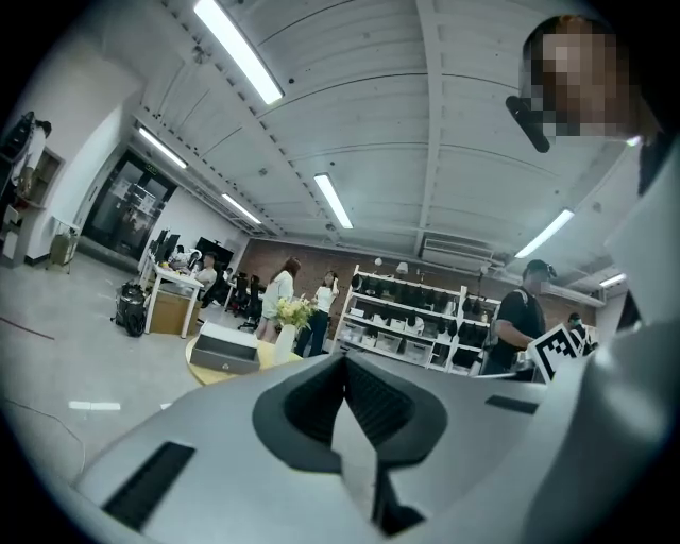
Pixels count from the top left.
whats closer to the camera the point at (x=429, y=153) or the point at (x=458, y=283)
point at (x=429, y=153)
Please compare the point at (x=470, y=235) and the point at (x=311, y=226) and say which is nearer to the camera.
point at (x=470, y=235)
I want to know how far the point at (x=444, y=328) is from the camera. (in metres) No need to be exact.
2.3
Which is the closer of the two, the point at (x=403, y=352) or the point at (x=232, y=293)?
point at (x=403, y=352)
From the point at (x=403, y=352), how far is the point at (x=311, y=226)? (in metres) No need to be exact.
3.6
